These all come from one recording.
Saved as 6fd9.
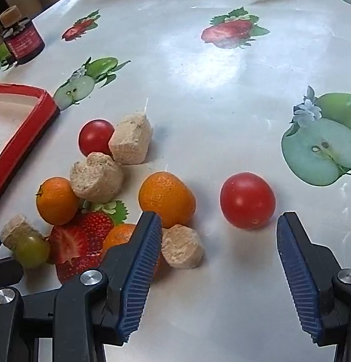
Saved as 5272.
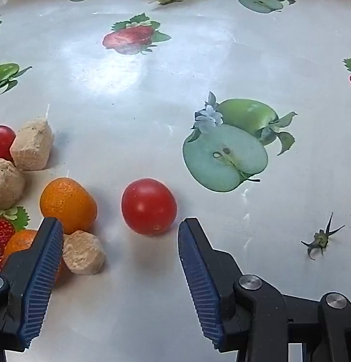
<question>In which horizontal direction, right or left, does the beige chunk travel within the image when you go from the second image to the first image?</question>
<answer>Right.</answer>
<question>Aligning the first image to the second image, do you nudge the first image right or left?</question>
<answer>Left.</answer>
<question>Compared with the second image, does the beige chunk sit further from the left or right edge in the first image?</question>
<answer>Left.</answer>
